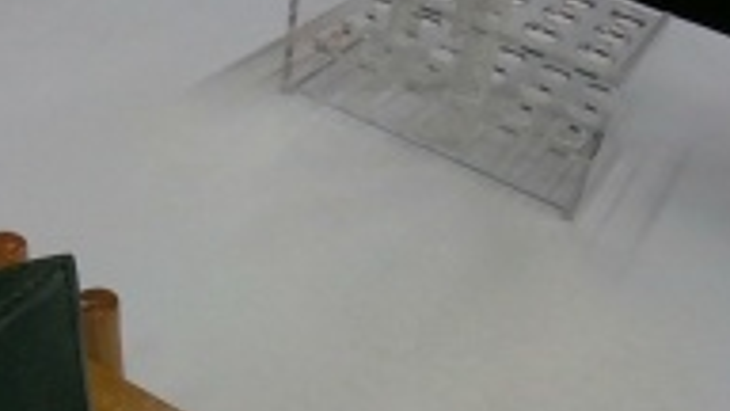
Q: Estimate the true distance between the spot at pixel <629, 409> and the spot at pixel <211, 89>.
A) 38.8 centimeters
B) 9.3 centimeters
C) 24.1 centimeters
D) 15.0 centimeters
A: C
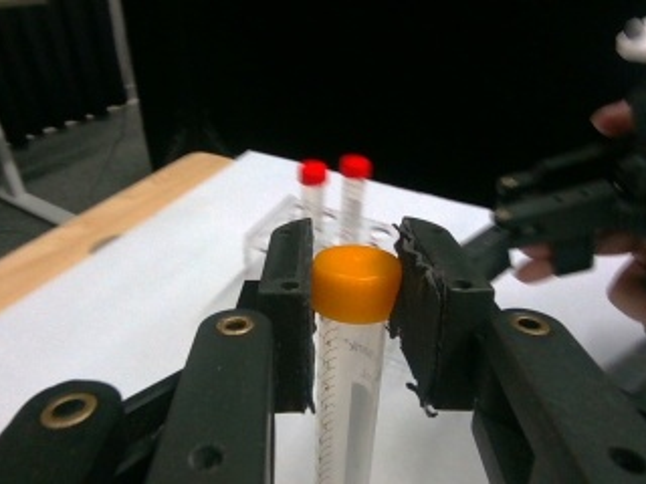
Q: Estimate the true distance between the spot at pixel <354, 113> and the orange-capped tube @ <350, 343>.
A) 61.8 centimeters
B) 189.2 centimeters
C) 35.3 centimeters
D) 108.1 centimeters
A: D
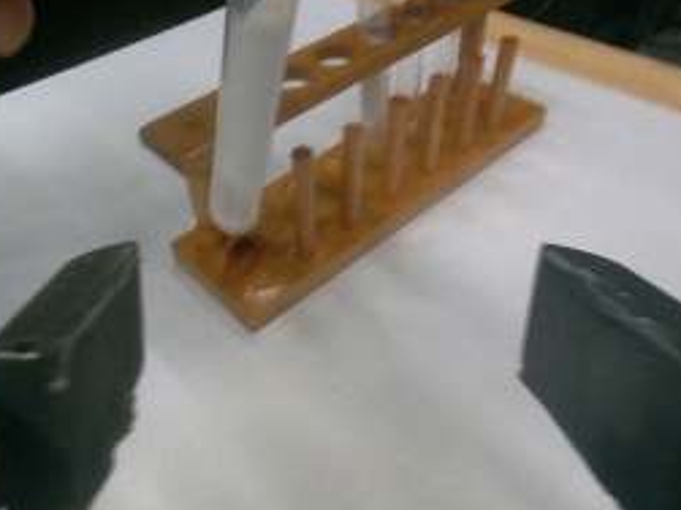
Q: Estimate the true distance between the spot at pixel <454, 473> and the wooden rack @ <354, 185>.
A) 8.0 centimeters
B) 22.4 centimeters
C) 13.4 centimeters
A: C
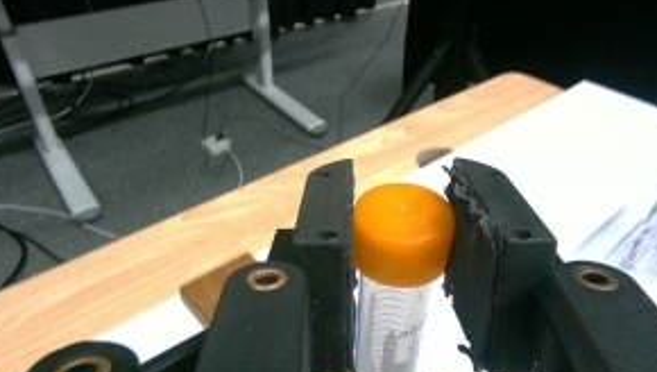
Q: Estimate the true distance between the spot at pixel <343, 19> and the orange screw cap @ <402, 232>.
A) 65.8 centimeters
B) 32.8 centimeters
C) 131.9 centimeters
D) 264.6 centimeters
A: D
